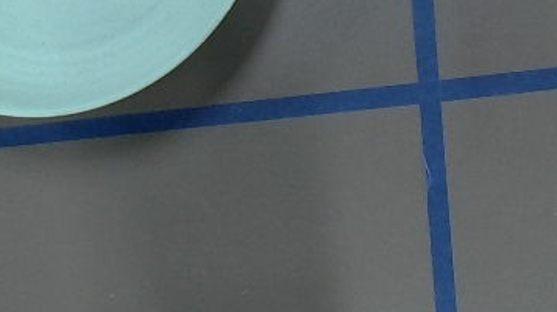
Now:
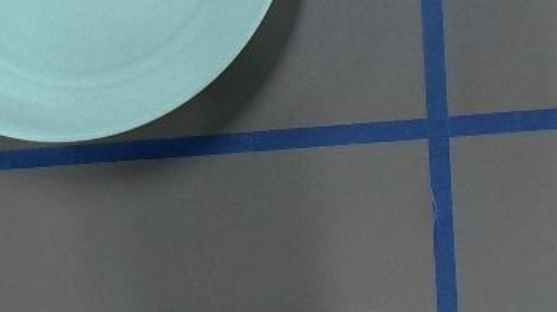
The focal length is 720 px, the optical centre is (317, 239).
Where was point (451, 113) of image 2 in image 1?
[442, 76]
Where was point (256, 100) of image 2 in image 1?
[243, 69]
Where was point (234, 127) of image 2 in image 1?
[222, 97]
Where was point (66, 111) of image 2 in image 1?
[50, 86]
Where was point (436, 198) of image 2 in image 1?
[429, 165]
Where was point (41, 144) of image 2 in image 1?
[28, 121]
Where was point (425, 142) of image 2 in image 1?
[416, 107]
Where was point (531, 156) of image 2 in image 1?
[526, 118]
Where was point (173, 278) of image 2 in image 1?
[165, 253]
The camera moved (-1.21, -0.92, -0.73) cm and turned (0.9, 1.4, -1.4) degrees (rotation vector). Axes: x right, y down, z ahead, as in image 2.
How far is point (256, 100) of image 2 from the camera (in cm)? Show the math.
Match in image 1: (243, 69)
Lens distortion: small
Corrected for the turn = (243, 69) rotated by (-0.9, -1.4, 1.4) degrees = (230, 78)
Disparity in x = 230 − 256 = -26 px
Pixels from centre = 230 − 317 = -87 px
Depth = (focal length × move right − pixels from centre × move ahead) ÷ disparity = (720 × (-1.21) − (-87) × (-0.73)) ÷ (-26) = (-871.2 − 63.51) ÷ (-26) = -934.71 ÷ (-26) = 36.0 cm
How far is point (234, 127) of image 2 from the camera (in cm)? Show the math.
Match in image 1: (222, 97)
Lens distortion: small
Corrected for the turn = (222, 97) rotated by (-0.9, -1.4, 1.4) degrees = (208, 106)
Disparity in x = 208 − 234 = -26 px
Pixels from centre = 208 − 317 = -109 px
Depth = (focal length × move right − pixels from centre × move ahead) ÷ disparity = (720 × (-1.21) − (-109) × (-0.73)) ÷ (-26) = (-871.2 − 79.57) ÷ (-26) = -950.77 ÷ (-26) = 36.6 cm
